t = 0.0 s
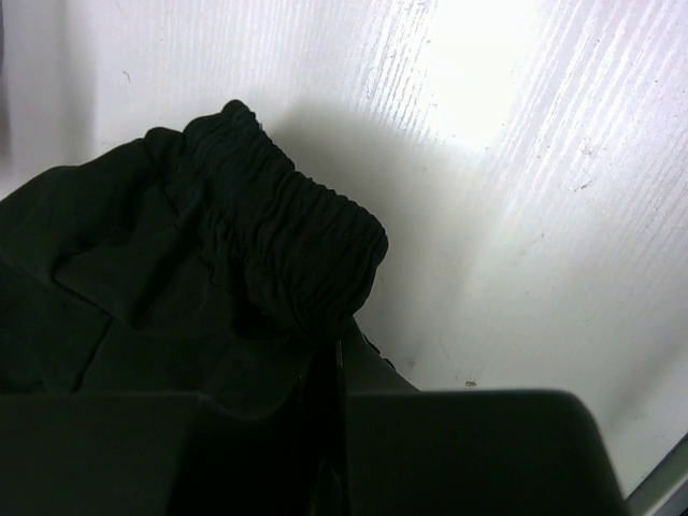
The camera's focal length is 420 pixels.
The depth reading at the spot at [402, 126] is 179 millimeters.
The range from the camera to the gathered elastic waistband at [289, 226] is 125 millimeters.
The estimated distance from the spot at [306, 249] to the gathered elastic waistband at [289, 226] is 9 millimeters.
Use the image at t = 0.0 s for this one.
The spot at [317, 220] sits 125 millimeters from the camera.
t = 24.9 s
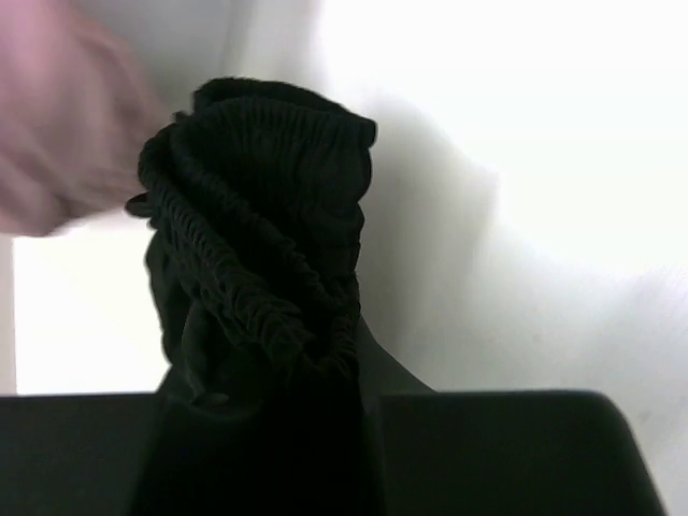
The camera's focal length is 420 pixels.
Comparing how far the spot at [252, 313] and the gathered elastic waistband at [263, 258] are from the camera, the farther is the gathered elastic waistband at [263, 258].
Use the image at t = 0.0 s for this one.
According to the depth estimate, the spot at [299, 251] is 122 millimeters from the camera.
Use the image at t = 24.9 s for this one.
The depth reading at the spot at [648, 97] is 181 millimeters.
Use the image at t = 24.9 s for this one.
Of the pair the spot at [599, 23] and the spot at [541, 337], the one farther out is the spot at [541, 337].
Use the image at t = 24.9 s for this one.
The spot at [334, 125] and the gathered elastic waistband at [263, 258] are 53 millimeters apart.
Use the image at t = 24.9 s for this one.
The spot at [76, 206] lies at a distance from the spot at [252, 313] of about 130 millimeters.
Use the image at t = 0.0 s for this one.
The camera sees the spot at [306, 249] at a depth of 122 millimeters.
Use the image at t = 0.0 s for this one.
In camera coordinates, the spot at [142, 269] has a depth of 153 millimeters.
